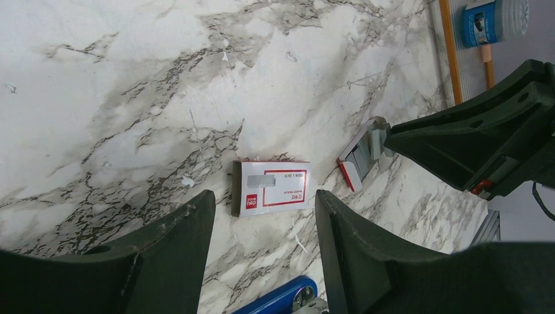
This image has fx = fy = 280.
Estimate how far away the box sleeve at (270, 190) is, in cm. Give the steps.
Real span: about 3.9 cm
Edge pixels: (270, 212), (271, 160)
Apparent span = sqrt((271 - 270)^2 + (212 - 160)^2) = 52 px
Distance from the camera = focal length * real span / apparent span = 280 * 3.9 / 52 = 21.0 cm
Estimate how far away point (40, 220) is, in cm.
13.2
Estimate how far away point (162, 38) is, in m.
0.163
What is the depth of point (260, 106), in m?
0.212
